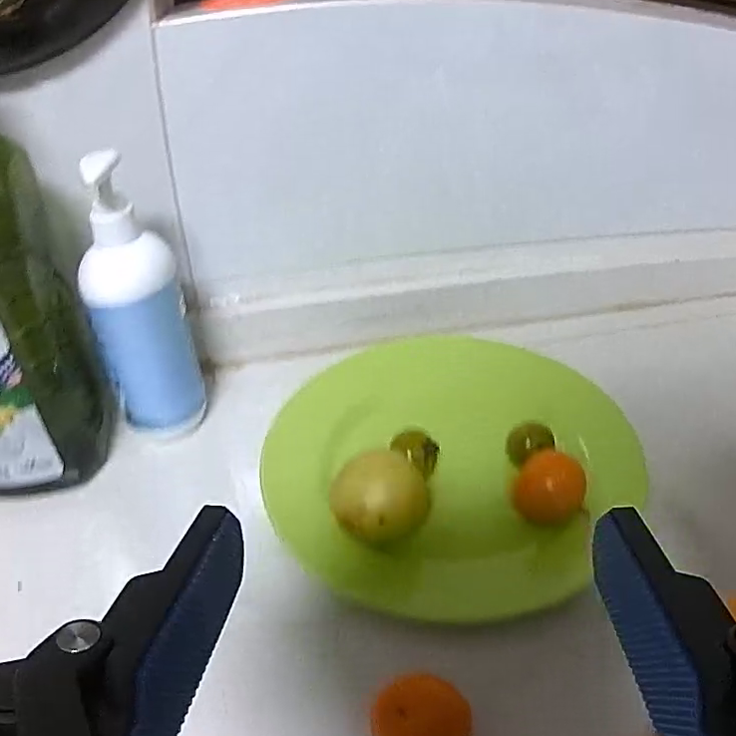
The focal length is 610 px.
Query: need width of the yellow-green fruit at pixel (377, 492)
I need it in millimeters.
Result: 46
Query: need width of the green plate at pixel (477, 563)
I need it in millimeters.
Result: 217
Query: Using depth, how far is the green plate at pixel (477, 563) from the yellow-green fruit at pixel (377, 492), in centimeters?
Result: 6.5
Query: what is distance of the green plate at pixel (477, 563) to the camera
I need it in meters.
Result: 0.299
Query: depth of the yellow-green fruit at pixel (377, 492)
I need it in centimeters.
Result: 28.7
